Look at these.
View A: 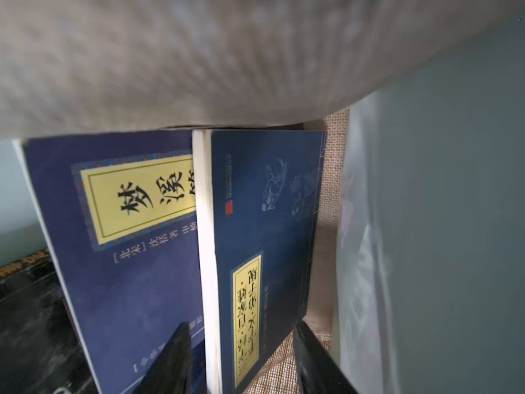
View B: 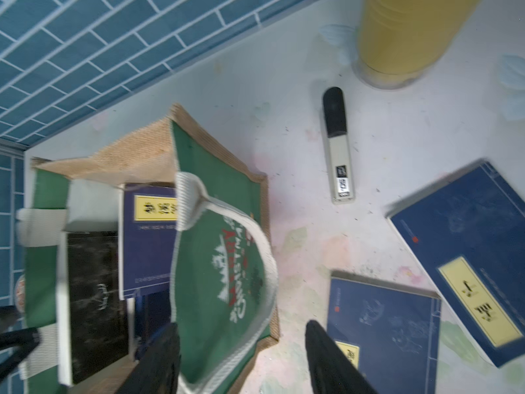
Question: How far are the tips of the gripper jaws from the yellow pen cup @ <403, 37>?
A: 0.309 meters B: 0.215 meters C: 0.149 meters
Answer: A

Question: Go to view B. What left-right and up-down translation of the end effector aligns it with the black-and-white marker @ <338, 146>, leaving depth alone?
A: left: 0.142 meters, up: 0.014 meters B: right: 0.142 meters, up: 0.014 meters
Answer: B

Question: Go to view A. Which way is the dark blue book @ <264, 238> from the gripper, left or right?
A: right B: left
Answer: A

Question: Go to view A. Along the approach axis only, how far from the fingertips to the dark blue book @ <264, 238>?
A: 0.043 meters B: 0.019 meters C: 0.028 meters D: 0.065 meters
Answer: D

